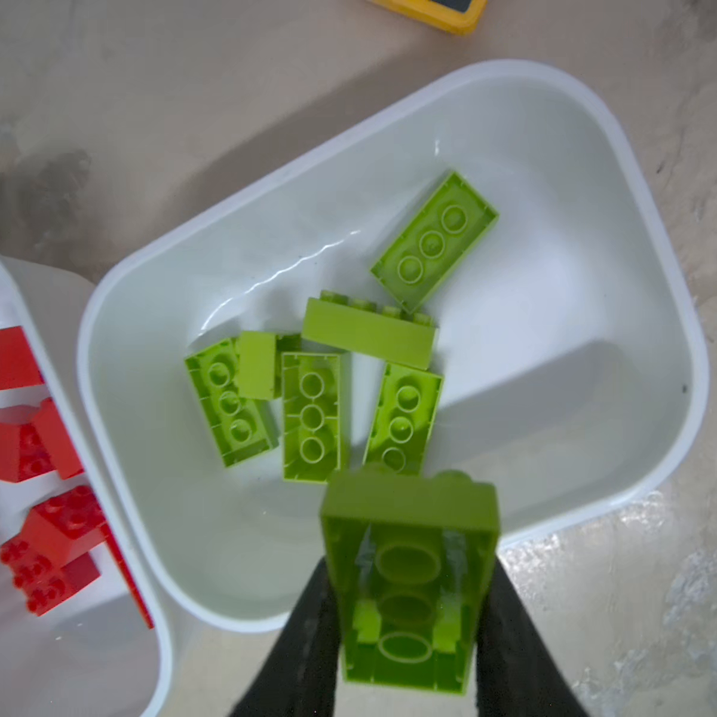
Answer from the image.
Compared with 6 centimeters, is the lime green brick at [454, 217] narrower? (yes/no)
yes

Which 3D move takes the lime green brick at [454, 217] to the small red studded plastic brick at [8, 367], stated as camera left/right, up/down and forward/back distances? Answer in cm. No need to be exact.
24 to the left, 7 down and 2 forward

